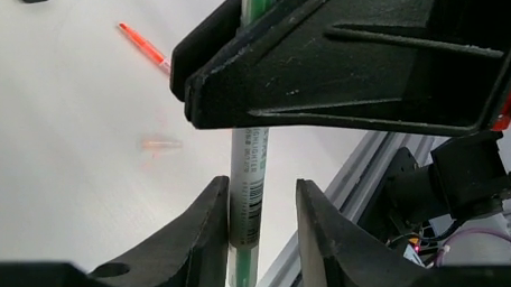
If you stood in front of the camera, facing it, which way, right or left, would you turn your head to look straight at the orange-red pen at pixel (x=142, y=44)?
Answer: right
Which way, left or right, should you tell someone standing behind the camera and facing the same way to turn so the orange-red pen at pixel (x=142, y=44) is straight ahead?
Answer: left
